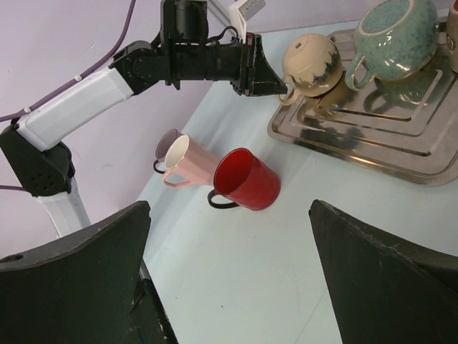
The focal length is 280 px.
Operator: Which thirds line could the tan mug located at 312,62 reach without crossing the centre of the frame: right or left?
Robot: right
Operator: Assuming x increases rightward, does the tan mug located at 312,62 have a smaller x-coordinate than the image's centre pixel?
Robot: no
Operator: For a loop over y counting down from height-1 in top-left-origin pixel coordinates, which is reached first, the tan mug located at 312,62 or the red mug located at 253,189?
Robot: the red mug
